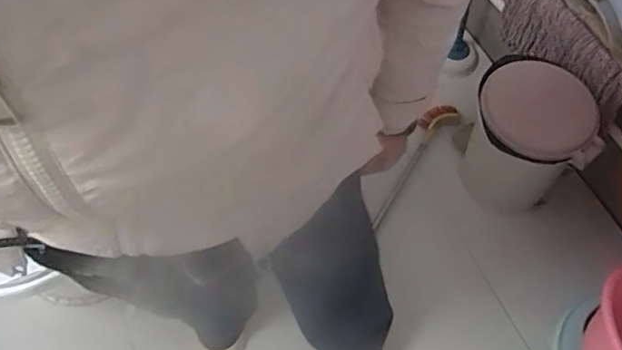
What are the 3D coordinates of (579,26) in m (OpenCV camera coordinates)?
(0.588, -0.324, 1.124)

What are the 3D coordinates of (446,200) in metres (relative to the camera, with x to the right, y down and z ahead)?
(0.353, 0.065, 1.374)

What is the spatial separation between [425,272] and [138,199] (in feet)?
3.673

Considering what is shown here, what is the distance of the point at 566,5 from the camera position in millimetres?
1149

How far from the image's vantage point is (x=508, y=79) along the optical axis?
113.7 cm

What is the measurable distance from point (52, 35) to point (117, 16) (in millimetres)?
20

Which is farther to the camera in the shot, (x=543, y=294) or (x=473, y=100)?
(x=473, y=100)

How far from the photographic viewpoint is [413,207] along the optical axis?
4.517 ft

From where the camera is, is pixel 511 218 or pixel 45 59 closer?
pixel 45 59

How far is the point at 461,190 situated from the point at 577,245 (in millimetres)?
311

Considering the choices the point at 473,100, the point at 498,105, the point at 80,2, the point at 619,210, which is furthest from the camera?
the point at 473,100

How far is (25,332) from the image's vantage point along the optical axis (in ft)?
4.008

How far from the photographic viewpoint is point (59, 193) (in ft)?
0.793

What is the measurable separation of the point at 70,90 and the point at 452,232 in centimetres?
123.4

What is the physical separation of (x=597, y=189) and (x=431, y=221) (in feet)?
1.350

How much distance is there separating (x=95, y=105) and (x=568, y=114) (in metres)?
1.105

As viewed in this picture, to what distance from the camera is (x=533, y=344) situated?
1157 millimetres

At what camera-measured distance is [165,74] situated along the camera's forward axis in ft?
0.653

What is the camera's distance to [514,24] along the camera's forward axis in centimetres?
130.4

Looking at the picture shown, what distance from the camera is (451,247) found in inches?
51.81

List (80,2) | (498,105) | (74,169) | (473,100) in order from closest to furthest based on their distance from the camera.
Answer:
(80,2)
(74,169)
(498,105)
(473,100)

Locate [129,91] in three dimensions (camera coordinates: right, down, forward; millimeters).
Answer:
(-62, -30, 200)

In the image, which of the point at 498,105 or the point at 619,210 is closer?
the point at 498,105
